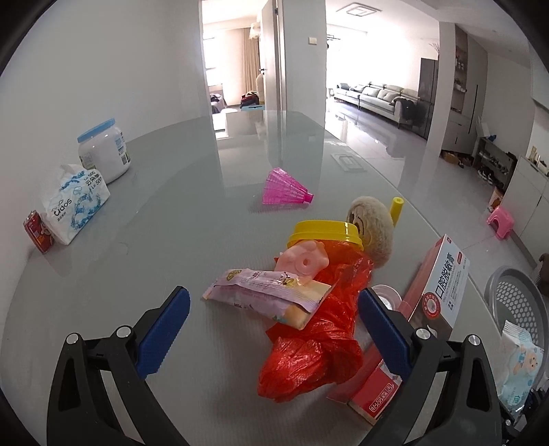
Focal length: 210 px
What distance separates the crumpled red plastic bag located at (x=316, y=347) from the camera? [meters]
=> 0.100
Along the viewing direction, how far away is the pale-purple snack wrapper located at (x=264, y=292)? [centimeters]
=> 13.7
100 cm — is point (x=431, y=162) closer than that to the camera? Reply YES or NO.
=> NO
